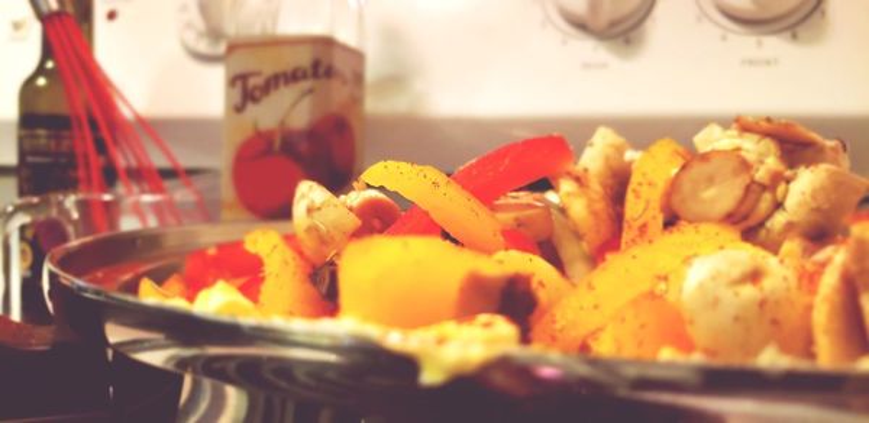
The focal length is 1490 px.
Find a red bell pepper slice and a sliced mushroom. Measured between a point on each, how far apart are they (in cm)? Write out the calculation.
Red bell pepper slice: pixel (497, 176), depth ≈ 51.9 cm
Sliced mushroom: pixel (797, 142), depth ≈ 51.6 cm
Difference across the image ≈ 10.4 cm
Depth difference = 51.9 - 51.6 = 0.3 cm
Total distance = sqrt(difference across the image^2 + depth difference^2) = sqrt(10.4^2 + 0.3^2) = 10.4 cm
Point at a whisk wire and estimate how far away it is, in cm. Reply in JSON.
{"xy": [109, 123], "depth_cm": 80.1}
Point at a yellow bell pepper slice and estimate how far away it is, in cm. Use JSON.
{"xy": [630, 281], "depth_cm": 45.6}
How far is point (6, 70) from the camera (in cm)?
84.5
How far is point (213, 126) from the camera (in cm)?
78.3
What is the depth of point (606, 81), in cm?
69.9
